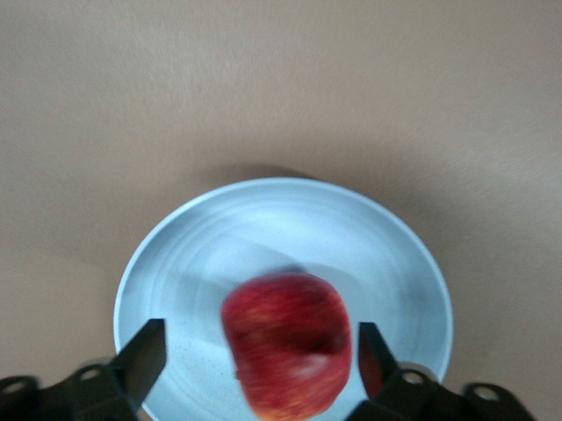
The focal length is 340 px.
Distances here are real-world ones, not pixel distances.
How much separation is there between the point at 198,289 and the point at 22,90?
0.158 m

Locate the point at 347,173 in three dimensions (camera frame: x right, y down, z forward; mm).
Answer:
(38, -25, 205)

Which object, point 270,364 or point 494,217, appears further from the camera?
point 494,217

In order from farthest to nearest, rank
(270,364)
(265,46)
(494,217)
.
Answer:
(494,217) → (265,46) → (270,364)

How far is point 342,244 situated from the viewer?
0.680 feet

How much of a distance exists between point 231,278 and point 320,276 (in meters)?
0.057

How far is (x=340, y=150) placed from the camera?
203mm

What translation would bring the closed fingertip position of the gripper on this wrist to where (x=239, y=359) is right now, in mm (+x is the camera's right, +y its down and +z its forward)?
(-13, 15, 16)

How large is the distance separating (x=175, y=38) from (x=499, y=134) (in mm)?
197

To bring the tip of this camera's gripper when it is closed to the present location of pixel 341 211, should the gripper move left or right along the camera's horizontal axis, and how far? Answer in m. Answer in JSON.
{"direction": "right", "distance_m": 0.044}

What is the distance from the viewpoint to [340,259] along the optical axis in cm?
21.0

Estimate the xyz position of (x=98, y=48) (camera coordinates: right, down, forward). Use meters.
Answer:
(-0.106, -0.095, 0.193)

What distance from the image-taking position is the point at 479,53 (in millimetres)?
190

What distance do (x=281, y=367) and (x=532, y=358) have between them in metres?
0.189

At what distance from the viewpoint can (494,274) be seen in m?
0.221

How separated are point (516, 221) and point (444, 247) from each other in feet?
0.155

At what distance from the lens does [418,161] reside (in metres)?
0.204

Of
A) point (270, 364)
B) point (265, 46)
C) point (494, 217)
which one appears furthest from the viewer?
point (494, 217)

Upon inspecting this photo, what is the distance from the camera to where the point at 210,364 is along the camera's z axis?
9.13 inches

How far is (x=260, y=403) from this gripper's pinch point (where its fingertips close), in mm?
37

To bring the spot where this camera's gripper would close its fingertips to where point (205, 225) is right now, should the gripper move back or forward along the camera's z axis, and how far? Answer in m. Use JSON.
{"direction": "forward", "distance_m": 0.039}

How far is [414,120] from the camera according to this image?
0.653 feet

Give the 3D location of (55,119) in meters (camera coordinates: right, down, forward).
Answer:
(-0.137, -0.057, 0.203)

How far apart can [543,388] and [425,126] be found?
208mm

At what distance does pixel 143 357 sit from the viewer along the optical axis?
0.126 metres

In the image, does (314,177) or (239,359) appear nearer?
(239,359)
